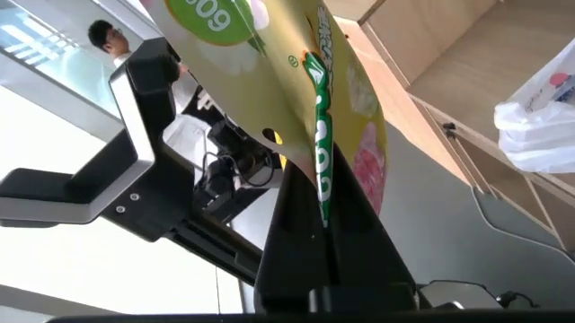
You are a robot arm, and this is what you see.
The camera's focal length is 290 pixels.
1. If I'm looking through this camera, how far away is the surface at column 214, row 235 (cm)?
34.8 cm
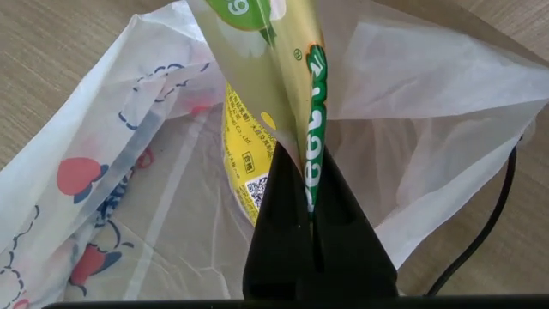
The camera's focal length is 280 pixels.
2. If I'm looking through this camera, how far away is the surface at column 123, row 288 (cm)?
20.0 cm
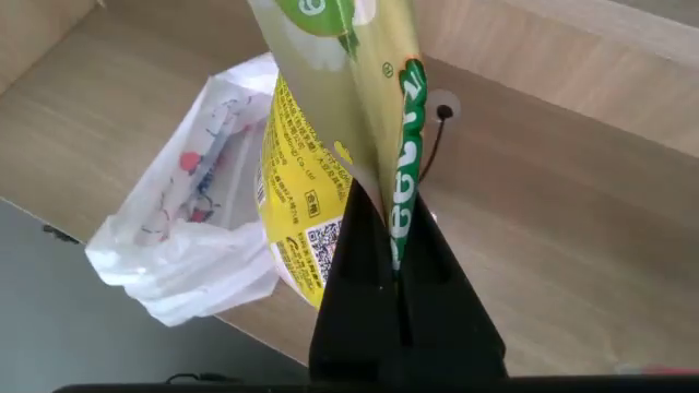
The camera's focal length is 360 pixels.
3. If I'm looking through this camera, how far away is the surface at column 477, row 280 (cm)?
45.0 cm
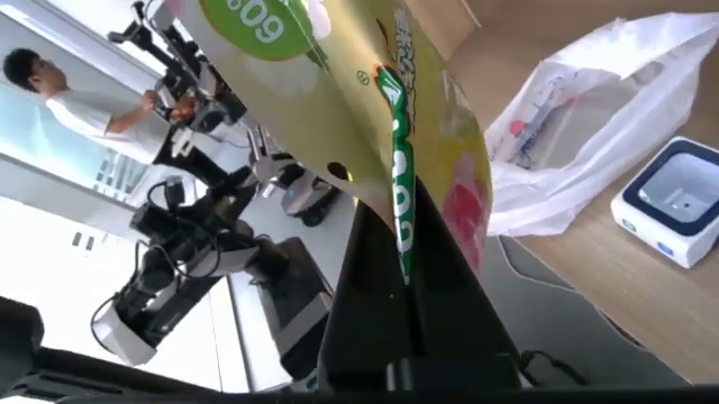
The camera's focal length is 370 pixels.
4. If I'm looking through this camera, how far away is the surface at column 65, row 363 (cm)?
35.5 cm
